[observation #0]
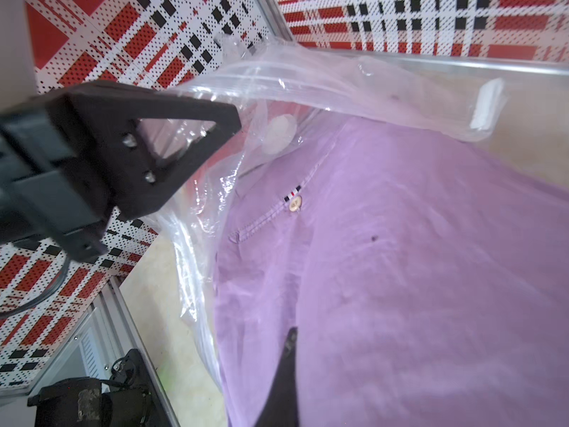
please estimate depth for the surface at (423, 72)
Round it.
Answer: roughly 18 in
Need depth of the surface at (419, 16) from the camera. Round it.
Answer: roughly 16 in
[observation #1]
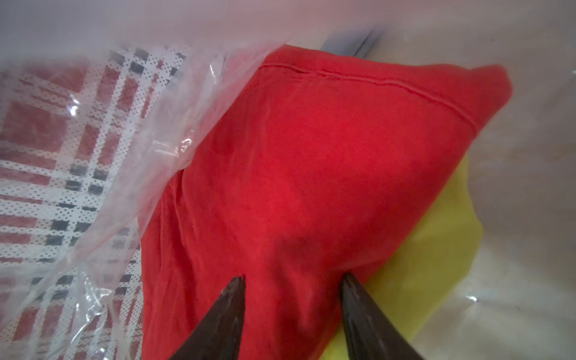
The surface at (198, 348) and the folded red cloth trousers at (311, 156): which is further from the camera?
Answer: the folded red cloth trousers at (311, 156)
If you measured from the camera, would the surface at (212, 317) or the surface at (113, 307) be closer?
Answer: the surface at (212, 317)
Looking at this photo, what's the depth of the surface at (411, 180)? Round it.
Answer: roughly 4 in
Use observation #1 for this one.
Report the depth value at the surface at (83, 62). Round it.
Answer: roughly 15 in
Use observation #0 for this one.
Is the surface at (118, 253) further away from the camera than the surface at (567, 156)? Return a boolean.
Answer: true
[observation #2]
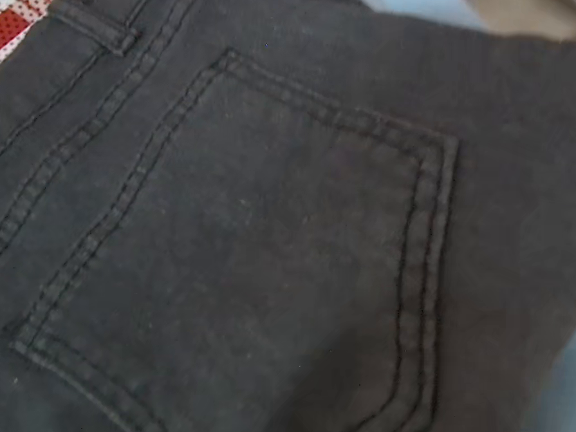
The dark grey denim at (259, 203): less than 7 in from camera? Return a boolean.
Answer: true
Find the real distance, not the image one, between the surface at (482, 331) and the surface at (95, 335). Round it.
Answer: roughly 5 in
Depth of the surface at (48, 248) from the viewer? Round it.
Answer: roughly 7 in
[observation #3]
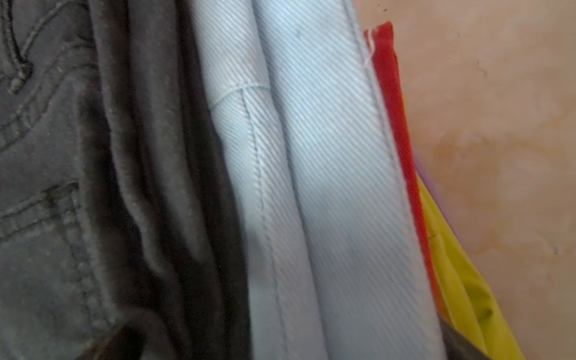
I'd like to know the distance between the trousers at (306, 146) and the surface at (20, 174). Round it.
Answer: roughly 5 in
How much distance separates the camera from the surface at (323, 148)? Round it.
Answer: roughly 3 in
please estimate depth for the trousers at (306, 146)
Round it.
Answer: roughly 3 in
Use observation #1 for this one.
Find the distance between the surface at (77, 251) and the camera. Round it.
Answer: roughly 17 in
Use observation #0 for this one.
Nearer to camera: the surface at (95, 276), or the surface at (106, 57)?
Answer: the surface at (106, 57)
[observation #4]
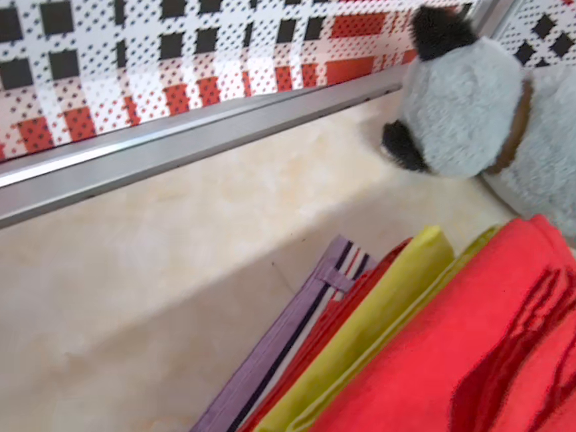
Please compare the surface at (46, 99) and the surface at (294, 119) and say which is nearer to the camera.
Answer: the surface at (46, 99)
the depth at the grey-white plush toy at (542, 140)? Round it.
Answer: roughly 14 in
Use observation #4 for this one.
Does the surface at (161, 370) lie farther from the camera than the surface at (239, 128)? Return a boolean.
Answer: false
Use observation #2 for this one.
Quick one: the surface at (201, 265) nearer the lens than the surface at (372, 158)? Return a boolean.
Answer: false
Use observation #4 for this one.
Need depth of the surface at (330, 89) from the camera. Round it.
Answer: roughly 19 in
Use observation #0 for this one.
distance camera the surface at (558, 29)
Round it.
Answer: roughly 12 in
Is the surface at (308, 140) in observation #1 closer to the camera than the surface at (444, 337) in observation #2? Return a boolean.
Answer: false
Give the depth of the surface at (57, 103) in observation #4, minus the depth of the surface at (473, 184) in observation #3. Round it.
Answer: 7 in
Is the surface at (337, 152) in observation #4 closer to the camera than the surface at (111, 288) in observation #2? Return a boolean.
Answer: false
